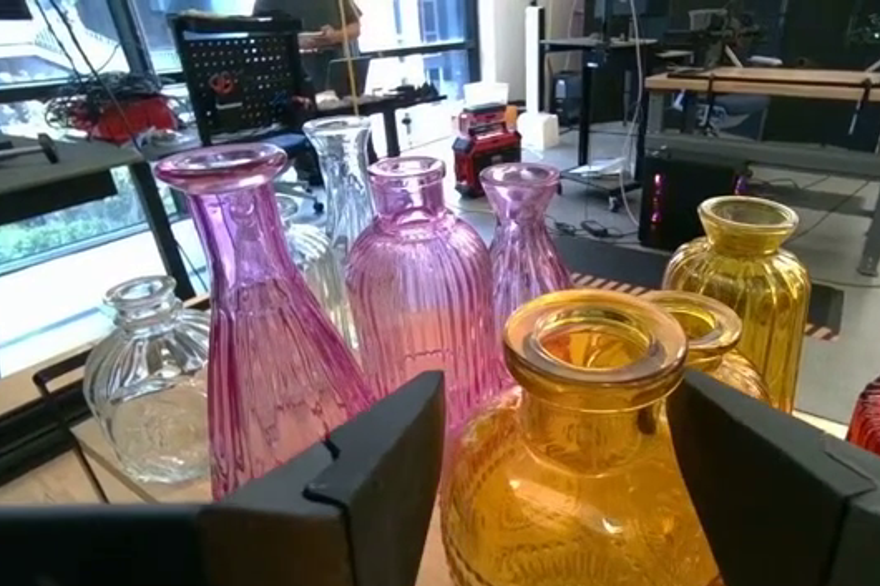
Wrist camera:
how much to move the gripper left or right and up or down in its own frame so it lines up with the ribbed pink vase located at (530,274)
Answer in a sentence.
The sideways and vertical offset from the gripper's axis to the ribbed pink vase located at (530,274) is 0.4 cm left and 2.2 cm down.
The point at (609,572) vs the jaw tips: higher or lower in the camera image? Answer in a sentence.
In the camera image, the point at (609,572) appears lower than the jaw tips.
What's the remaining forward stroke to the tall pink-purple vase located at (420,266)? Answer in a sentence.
Measured along the approach axis, the fingertips are short of the tall pink-purple vase located at (420,266) by 10.8 cm.
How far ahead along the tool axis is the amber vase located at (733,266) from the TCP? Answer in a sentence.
Counting only the direction the gripper points, the amber vase located at (733,266) is ahead of the jaw tips by 9.3 cm.
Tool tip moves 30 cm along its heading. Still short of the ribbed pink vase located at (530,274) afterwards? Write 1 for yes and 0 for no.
0
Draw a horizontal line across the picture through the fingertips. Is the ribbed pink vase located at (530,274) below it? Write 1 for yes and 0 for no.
0.
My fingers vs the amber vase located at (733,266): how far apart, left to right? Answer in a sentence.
I need to move sideways to line up with the amber vase located at (733,266), and the move is 6.9 cm right.
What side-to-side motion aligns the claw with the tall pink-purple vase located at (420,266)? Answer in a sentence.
The off-center distance of the tall pink-purple vase located at (420,266) from the gripper centerline is 4.8 cm left.
